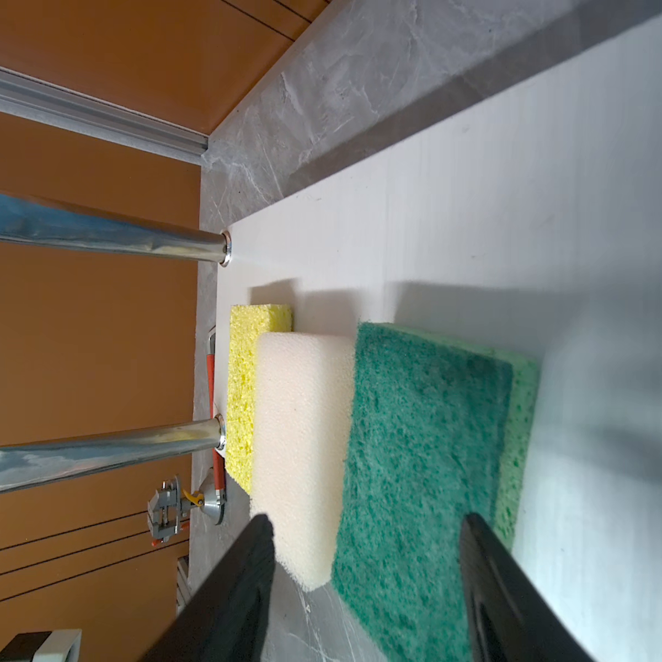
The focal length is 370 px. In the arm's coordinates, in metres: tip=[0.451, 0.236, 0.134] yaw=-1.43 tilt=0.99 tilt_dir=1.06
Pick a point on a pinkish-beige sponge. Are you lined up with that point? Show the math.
Pinkish-beige sponge: at (302, 428)
Where the gripper would land if lowered straight down: (452, 502)
Offset right in the picture ≈ -0.092 m
Offset up in the picture ≈ 0.007 m
Picture right, in the arm's axes = (cos(yaw), sin(yaw)) = (cos(-1.43), sin(-1.43)) = (0.140, -0.990)
Picture up, in the arm's axes = (-sin(yaw), cos(yaw)) = (0.990, 0.140)
Move = offset right * picture right + offset up * picture up = -0.092 * (0.140, -0.990) + 0.007 * (0.990, 0.140) = (-0.006, 0.092) m
Target = tip + move = (0.451, 0.236) + (-0.006, 0.092) = (0.445, 0.328) m
Length of the move = sqrt((-0.006)^2 + 0.092^2) = 0.092 m
Lined up (within 0.02 m)? 0.092 >= 0.02, so no
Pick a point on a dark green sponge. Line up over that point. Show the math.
Dark green sponge: at (420, 459)
Where the gripper would land if lowered straight down: (452, 502)
Offset right in the picture ≈ -0.013 m
Offset up in the picture ≈ 0.009 m
Picture right, in the arm's axes = (cos(yaw), sin(yaw)) = (cos(-1.43), sin(-1.43)) = (0.140, -0.990)
Picture up, in the arm's axes = (-sin(yaw), cos(yaw)) = (0.990, 0.140)
Move = offset right * picture right + offset up * picture up = -0.013 * (0.140, -0.990) + 0.009 * (0.990, 0.140) = (0.007, 0.014) m
Target = tip + move = (0.451, 0.236) + (0.007, 0.014) = (0.458, 0.250) m
Length of the move = sqrt(0.007^2 + 0.014^2) = 0.016 m
Lined up already (within 0.02 m)? 0.016 < 0.02, so yes
